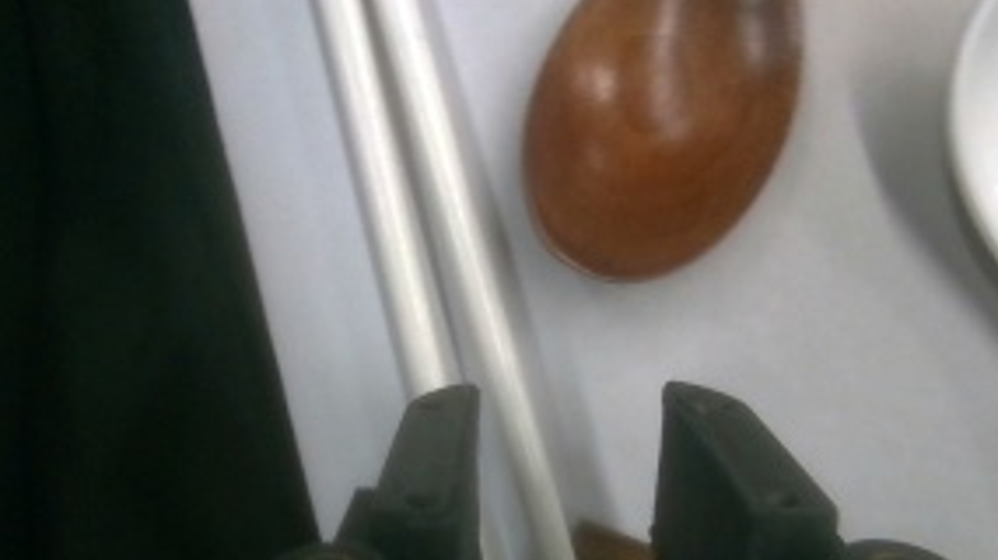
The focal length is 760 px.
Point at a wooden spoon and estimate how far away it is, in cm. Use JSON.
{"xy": [667, 85], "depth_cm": 11.6}
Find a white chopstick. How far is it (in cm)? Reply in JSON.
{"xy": [397, 243], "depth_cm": 13.1}
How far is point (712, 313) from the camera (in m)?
0.133
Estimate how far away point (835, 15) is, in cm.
13.8
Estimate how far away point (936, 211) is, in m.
0.137
